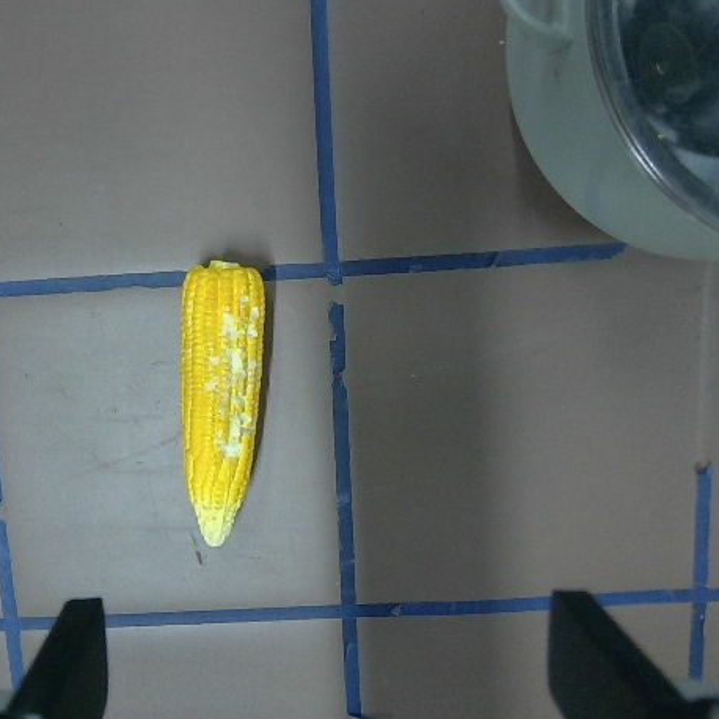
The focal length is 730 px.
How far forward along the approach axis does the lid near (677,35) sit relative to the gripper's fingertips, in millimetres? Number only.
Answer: 258
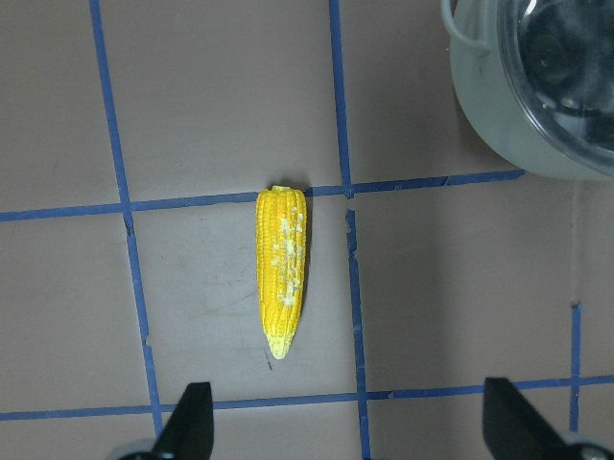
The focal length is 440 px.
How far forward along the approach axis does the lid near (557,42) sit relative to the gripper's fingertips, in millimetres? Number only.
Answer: 259
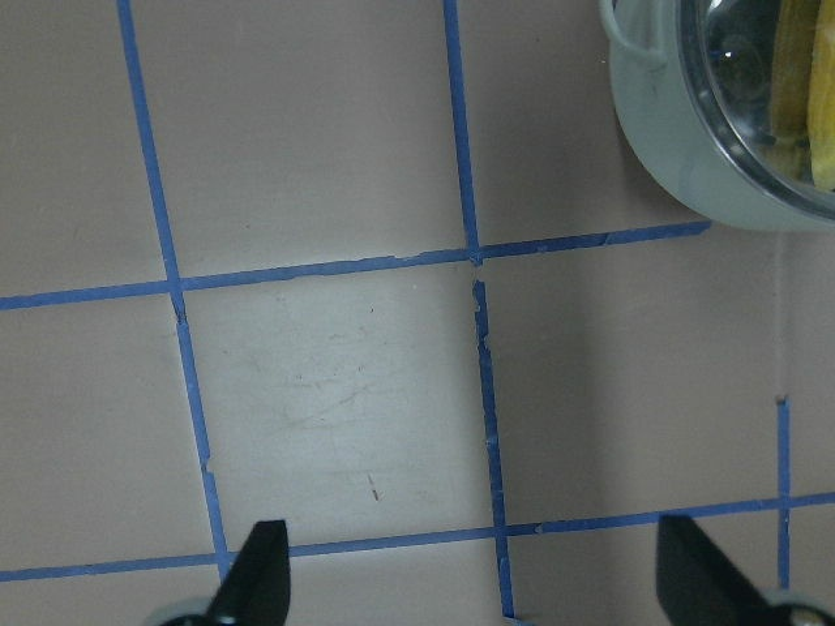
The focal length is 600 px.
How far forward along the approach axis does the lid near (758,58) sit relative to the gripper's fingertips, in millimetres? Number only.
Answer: 264
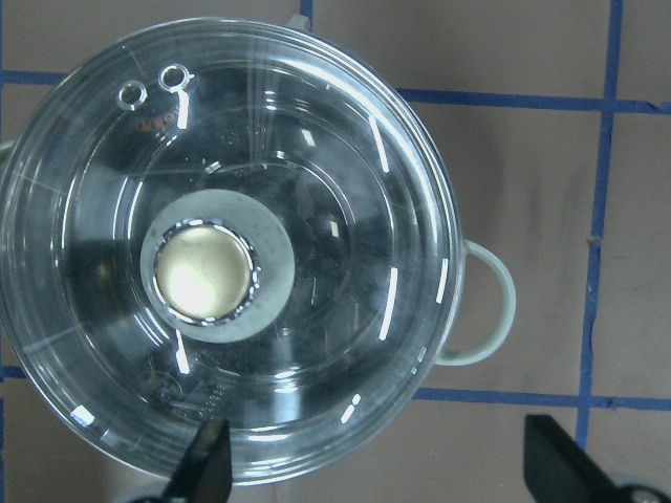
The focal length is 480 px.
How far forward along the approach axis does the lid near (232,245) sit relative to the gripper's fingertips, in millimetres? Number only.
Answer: 42
